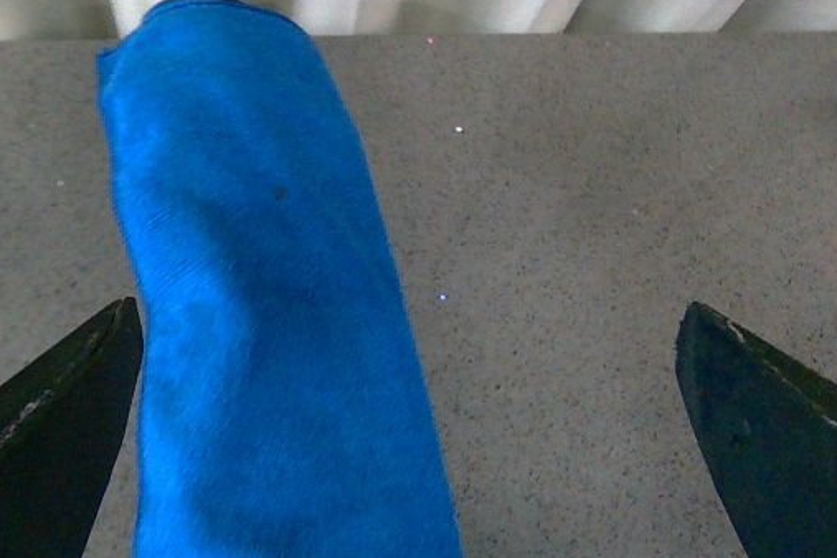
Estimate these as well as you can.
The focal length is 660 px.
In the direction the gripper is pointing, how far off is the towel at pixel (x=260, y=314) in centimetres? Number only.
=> 11.6
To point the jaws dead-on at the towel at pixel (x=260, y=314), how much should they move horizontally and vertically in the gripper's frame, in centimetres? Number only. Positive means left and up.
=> 3.9, -9.7
